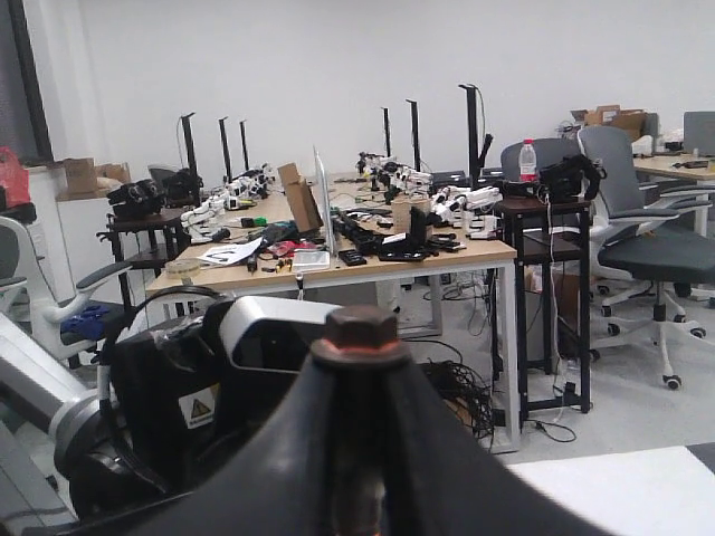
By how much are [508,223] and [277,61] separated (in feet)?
10.03

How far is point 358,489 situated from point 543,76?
4.94m

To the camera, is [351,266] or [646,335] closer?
[351,266]

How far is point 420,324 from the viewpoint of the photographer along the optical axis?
3.16 m

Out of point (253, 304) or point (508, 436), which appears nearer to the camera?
point (253, 304)

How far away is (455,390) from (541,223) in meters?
0.72

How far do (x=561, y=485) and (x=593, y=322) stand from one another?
250.6 cm

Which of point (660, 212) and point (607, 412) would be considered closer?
point (607, 412)

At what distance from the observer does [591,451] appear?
6.313 feet

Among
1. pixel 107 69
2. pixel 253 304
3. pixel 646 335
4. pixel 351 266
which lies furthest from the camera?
pixel 107 69

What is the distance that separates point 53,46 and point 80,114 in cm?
50.5

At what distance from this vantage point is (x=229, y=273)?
6.225 feet

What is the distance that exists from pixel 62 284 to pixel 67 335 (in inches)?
59.67

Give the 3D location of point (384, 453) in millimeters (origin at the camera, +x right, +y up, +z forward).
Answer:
(5, -40, 106)

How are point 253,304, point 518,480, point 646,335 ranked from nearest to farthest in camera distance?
point 518,480
point 253,304
point 646,335

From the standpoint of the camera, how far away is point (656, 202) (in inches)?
106.88

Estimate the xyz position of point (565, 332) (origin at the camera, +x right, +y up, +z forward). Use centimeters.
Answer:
(94.4, -40.0, 250.4)

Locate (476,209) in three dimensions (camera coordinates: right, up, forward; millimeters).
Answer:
(455, 132, 2098)

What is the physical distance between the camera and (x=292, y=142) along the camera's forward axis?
4.67 m

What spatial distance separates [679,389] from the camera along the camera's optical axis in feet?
7.47

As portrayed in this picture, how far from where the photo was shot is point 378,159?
455.4 cm

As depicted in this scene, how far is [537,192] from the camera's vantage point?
2146 millimetres

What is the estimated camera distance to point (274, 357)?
230mm
